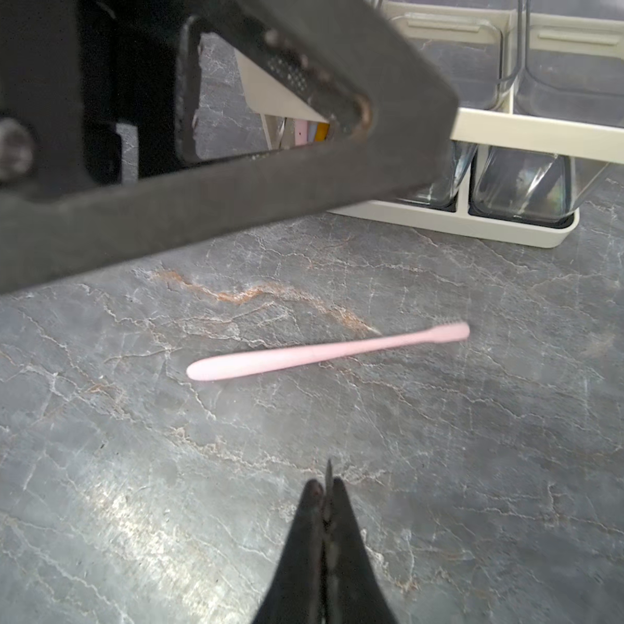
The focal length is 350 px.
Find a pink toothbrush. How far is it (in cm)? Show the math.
Pixel: (225, 367)
Edge pixels: (186, 373), (468, 327)
Size in pixels = √((468 - 186)² + (373 - 327)²) = 286 px
True size ≈ 19.6 cm
Depth = focal length · true size / size in pixels = 350 · 19.6 / 286 = 24.0 cm
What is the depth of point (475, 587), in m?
0.189
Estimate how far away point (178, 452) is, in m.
0.223
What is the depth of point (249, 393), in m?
0.233
